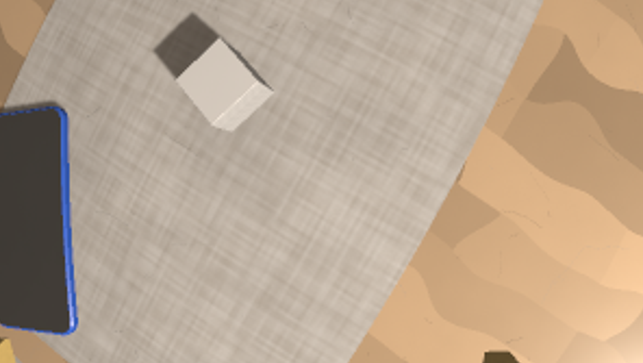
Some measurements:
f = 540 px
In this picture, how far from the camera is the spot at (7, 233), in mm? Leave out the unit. 327
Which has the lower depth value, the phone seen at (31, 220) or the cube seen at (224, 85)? cube
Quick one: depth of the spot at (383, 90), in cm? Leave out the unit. 29.4
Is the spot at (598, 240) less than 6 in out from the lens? No.
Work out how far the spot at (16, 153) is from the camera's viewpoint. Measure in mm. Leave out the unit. 326
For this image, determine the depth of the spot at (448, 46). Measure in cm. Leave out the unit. 28.8
